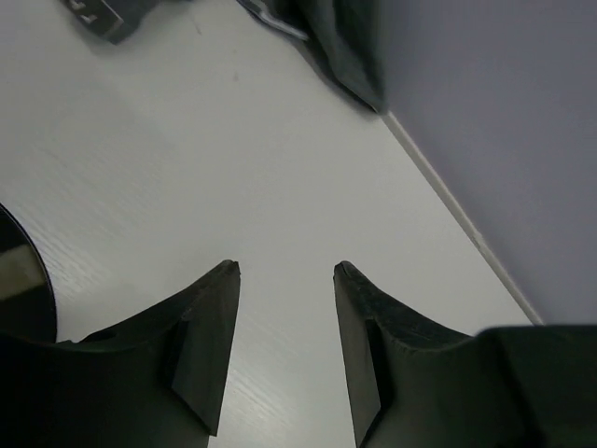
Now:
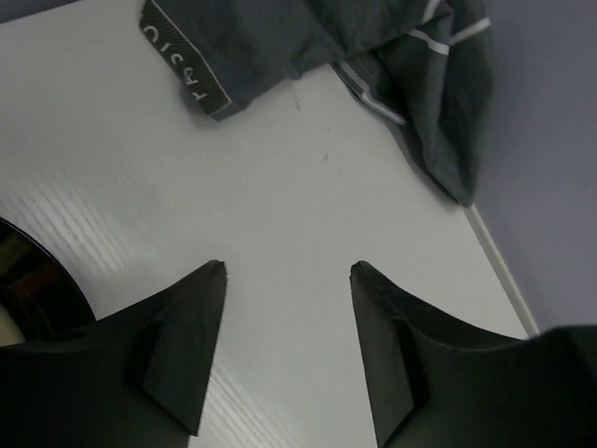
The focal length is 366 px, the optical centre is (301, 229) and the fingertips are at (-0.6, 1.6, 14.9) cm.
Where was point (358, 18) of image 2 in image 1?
out of view
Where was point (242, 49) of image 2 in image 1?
out of view
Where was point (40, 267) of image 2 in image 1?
out of view
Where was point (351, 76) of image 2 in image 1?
out of view
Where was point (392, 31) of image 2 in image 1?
out of view
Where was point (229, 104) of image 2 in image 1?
[121, 22]
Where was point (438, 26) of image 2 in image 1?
out of view
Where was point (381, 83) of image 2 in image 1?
[278, 2]
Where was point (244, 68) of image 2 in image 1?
out of view
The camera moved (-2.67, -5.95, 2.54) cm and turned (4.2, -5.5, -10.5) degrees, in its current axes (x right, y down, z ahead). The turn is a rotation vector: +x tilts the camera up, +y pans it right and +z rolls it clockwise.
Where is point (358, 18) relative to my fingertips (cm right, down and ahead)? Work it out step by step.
Match in image 1: out of view, so can't triangulate
Estimated depth ≈ 29.3 cm
Right of the camera ≈ 4.7 cm
Down from the camera ≈ -17.1 cm
Offset = (right, down, depth) - fingertips = (4.7, -17.1, 29.3) - (-0.6, 1.6, 14.9) = (5.3, -18.7, 14.4) cm
Between the fingers? no
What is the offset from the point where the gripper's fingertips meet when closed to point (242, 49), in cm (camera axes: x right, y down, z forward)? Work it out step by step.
Match in image 1: out of view, so can't triangulate
Estimated depth ≈ 26.3 cm
Right of the camera = (x - centre x) × depth / focal length = (242 - 301) × 26.3 / 366 = -4.2 cm
Down from the camera = (y - centre y) × depth / focal length = (49 - 229) × 26.3 / 366 = -12.9 cm
Offset = (right, down, depth) - fingertips = (-4.2, -12.9, 26.3) - (-0.6, 1.6, 14.9) = (-3.6, -14.5, 11.4) cm
Between the fingers? no
